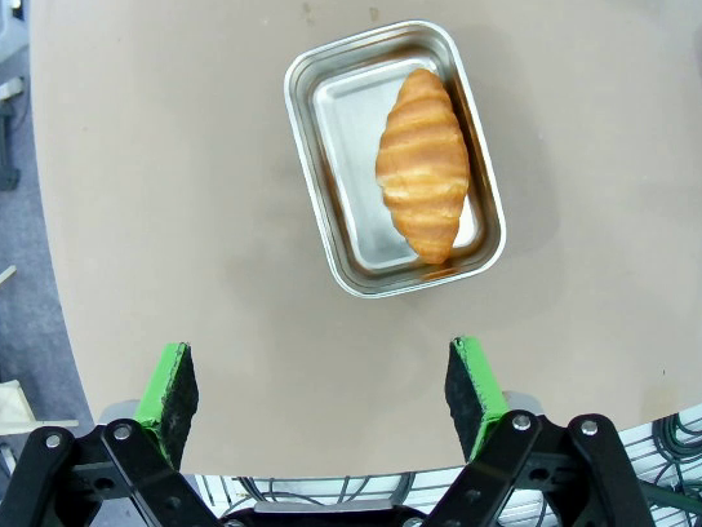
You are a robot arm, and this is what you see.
range to the croissant (mm):
323
the open steel container estimated length (mm):
191
the open steel container width across (mm):
128
depth of the open steel container (mm):
345
3D dist the croissant seen at x=422, y=160 to the open steel container seen at x=319, y=184 (mm):
77
